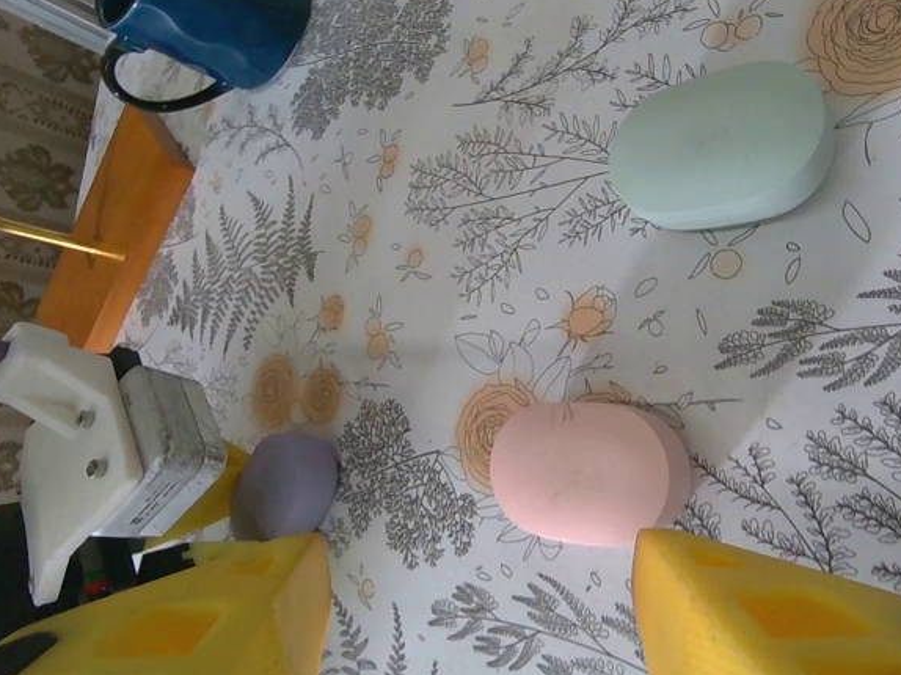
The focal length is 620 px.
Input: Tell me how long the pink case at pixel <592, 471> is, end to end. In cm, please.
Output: 6.0 cm
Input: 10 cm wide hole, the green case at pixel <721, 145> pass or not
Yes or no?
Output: yes
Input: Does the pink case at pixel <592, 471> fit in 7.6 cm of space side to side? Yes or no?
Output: yes
